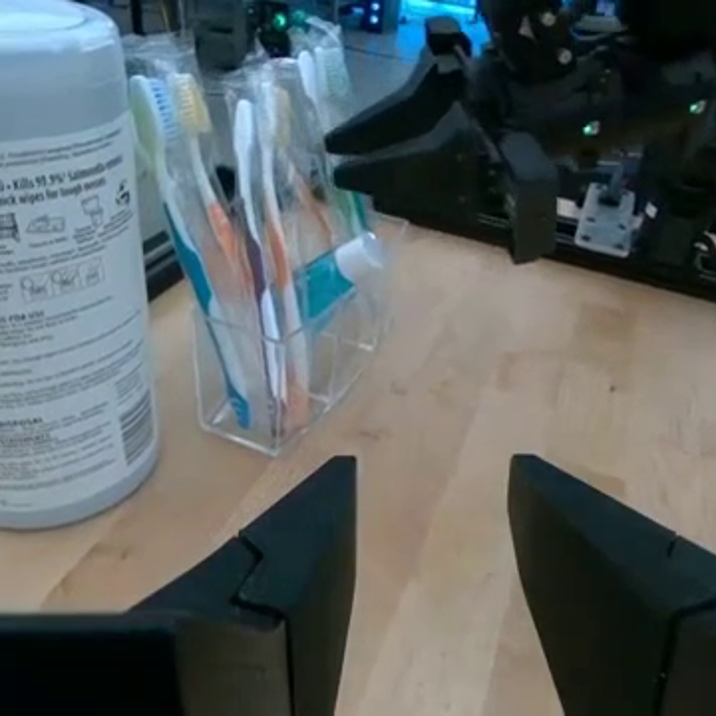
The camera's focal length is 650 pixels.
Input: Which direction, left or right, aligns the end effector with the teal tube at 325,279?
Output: Left
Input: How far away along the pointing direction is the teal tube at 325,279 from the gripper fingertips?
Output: Around 0.256 meters
